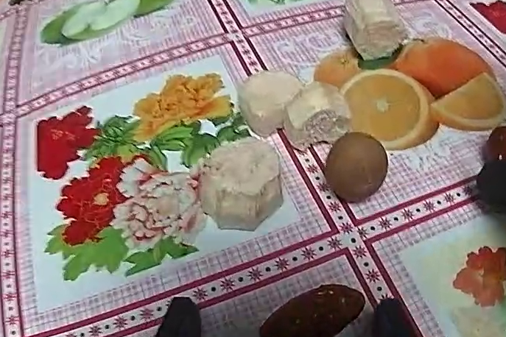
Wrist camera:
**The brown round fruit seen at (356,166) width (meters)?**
Approx. 0.021 m.

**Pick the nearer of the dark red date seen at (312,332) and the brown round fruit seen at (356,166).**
The dark red date.

